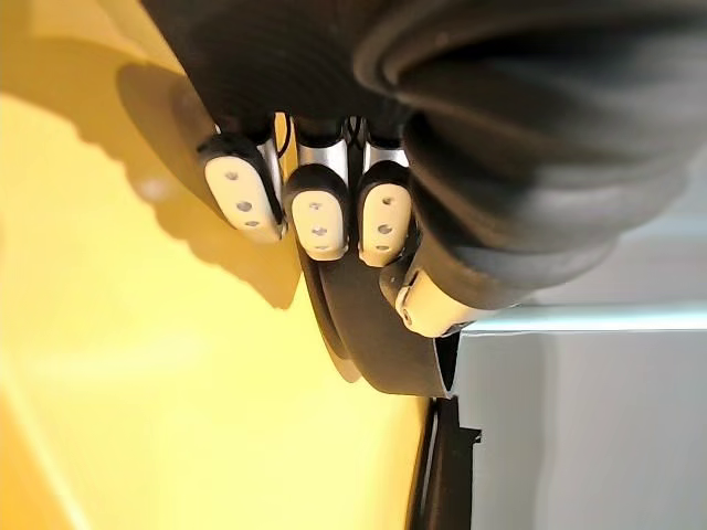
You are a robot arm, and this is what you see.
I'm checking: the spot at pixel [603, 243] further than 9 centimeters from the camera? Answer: nope
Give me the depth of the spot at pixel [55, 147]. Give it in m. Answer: 0.069 meters
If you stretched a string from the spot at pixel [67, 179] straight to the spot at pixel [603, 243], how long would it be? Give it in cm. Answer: 11.2 centimeters
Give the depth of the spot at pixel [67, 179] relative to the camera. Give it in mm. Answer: 73 millimeters
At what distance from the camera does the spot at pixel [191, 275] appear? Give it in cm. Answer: 10.4 centimeters
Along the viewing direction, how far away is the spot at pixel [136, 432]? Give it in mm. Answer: 69 millimeters
